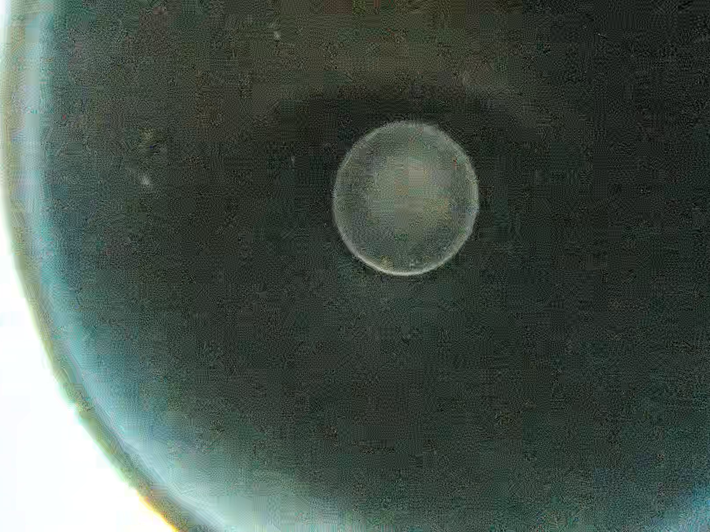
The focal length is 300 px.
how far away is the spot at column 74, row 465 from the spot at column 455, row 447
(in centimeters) roughly 24.2 cm
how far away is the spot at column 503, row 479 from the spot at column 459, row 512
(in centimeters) roughly 1.1 cm
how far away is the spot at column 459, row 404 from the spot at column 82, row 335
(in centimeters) roughly 8.5 cm
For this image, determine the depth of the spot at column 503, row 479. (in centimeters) 6.5 cm, roughly.
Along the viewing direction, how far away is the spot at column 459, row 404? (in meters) It's about 0.085 m away.
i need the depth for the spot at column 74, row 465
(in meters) The spot at column 74, row 465 sits about 0.200 m away.
